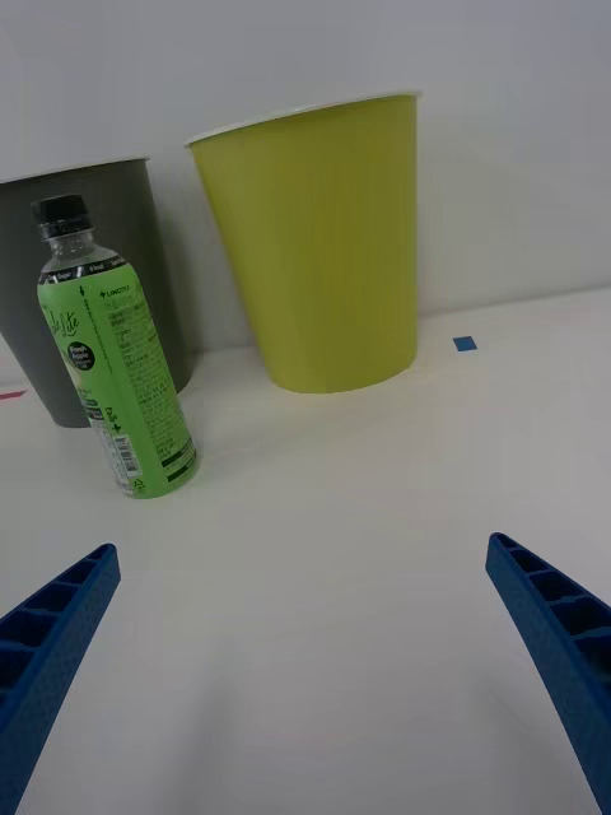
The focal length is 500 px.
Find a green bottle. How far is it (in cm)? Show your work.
Location: (113, 371)
Endpoints: (54, 197), (163, 494)
Span in the image = sqrt((163 - 54)^2 + (494 - 197)^2) = 316 px
True span ≈ 20.7 cm
Depth = focal length * true span / span in the image = 500 * 20.7 / 316 = 32.8 cm
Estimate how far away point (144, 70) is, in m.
0.504
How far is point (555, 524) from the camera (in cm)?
27.3
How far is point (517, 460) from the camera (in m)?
0.328
